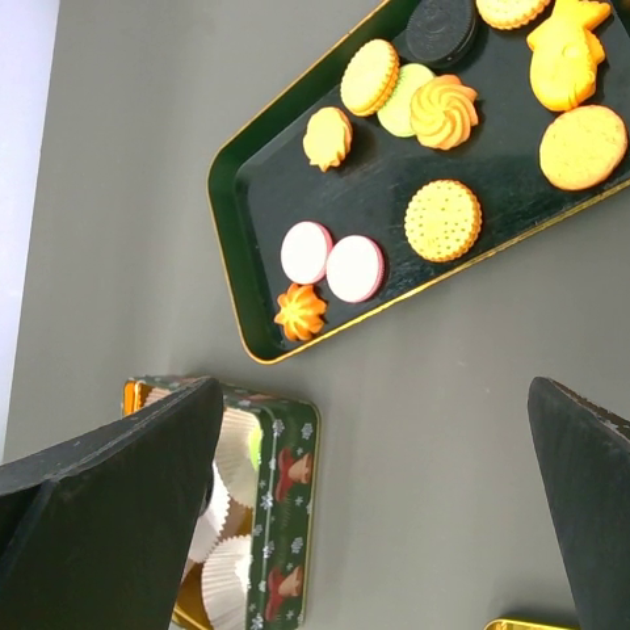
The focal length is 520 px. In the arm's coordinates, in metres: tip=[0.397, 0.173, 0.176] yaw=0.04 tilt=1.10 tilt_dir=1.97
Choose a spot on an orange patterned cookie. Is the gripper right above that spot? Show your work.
Orange patterned cookie: pixel (444, 114)
Where the gripper would land: (541, 383)
Gap right in the picture: about -0.043 m
Gap up in the picture: about 0.155 m
Picture right, in the arm's axes = (cos(yaw), sin(yaw)) = (cos(0.04), sin(0.04)) = (0.999, 0.040)
Picture up, in the arm's axes = (-sin(yaw), cos(yaw)) = (-0.040, 0.999)
Move = gap right * picture right + gap up * picture up = -0.043 * (0.999, 0.040) + 0.155 * (-0.040, 0.999) = (-0.049, 0.153) m
Goal = tip + move = (0.397, 0.173) + (-0.049, 0.153) = (0.348, 0.326) m
Distance to move = sqrt((-0.049)^2 + 0.153^2) = 0.161 m
Lined up (within 0.02 m)? 0.161 >= 0.02, so no
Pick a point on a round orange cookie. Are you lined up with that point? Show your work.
Round orange cookie: pixel (584, 145)
Where the gripper would land: (541, 383)
Gap right in the picture: about 0.032 m
Gap up in the picture: about 0.121 m
Picture right, in the arm's axes = (cos(yaw), sin(yaw)) = (cos(0.04), sin(0.04)) = (0.999, 0.040)
Picture up, in the arm's axes = (-sin(yaw), cos(yaw)) = (-0.040, 0.999)
Move = gap right * picture right + gap up * picture up = 0.032 * (0.999, 0.040) + 0.121 * (-0.040, 0.999) = (0.027, 0.122) m
Goal = tip + move = (0.397, 0.173) + (0.027, 0.122) = (0.424, 0.295) m
Distance to move = sqrt(0.027^2 + 0.122^2) = 0.125 m
Lined up (within 0.02 m)? 0.125 >= 0.02, so no
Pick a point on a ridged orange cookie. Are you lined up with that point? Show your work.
Ridged orange cookie: pixel (370, 75)
Where the gripper would land: (541, 383)
Gap right in the picture: about -0.094 m
Gap up in the picture: about 0.196 m
Picture right, in the arm's axes = (cos(yaw), sin(yaw)) = (cos(0.04), sin(0.04)) = (0.999, 0.040)
Picture up, in the arm's axes = (-sin(yaw), cos(yaw)) = (-0.040, 0.999)
Move = gap right * picture right + gap up * picture up = -0.094 * (0.999, 0.040) + 0.196 * (-0.040, 0.999) = (-0.102, 0.192) m
Goal = tip + move = (0.397, 0.173) + (-0.102, 0.192) = (0.295, 0.365) m
Distance to move = sqrt((-0.102)^2 + 0.192^2) = 0.217 m
Lined up (within 0.02 m)? 0.217 >= 0.02, so no
